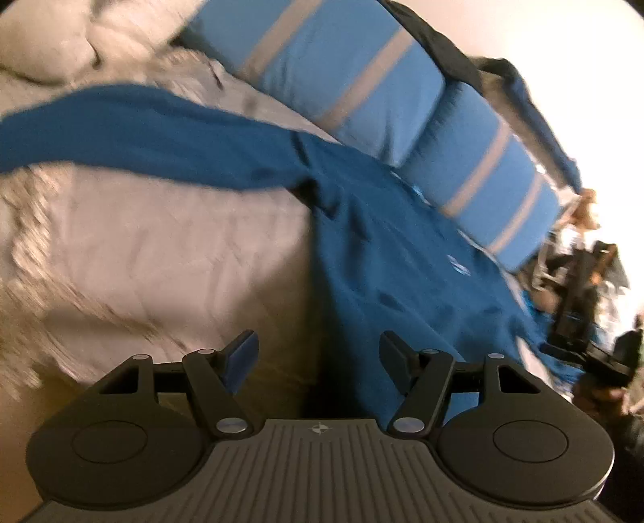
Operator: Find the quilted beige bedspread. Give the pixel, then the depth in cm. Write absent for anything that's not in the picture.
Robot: x=161, y=250, 18.8 centimeters
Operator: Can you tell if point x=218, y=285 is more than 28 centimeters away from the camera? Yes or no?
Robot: no
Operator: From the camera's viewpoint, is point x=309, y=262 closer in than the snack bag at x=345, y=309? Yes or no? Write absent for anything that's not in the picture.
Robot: absent
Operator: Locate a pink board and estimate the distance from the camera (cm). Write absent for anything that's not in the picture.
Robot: absent
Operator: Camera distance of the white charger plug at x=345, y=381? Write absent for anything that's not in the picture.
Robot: absent
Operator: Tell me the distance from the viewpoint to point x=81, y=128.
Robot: About 17.2 centimeters from the camera.
